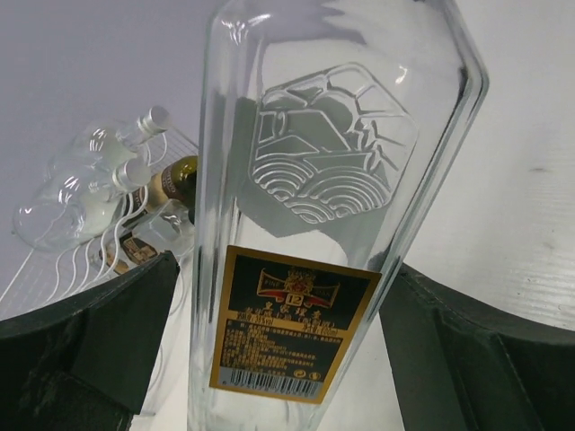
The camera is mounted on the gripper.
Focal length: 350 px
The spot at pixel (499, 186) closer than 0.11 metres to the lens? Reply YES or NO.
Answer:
NO
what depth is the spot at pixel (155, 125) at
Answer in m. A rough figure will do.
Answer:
0.44 metres
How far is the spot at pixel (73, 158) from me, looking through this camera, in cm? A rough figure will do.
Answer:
50 centimetres
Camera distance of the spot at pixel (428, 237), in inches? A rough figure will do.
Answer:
11 inches
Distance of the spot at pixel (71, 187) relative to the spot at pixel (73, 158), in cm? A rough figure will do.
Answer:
4 centimetres
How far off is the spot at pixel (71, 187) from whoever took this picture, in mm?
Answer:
488 millimetres
